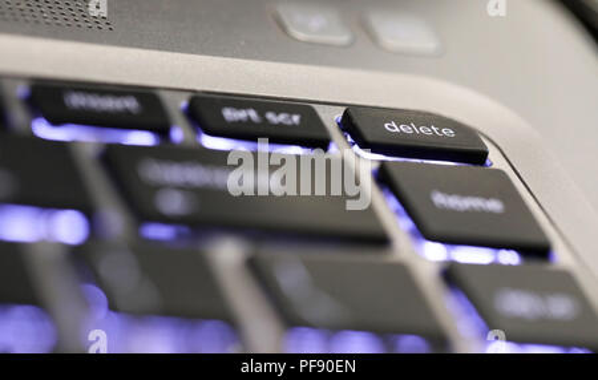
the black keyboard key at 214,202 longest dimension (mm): 32
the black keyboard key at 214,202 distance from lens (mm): 125
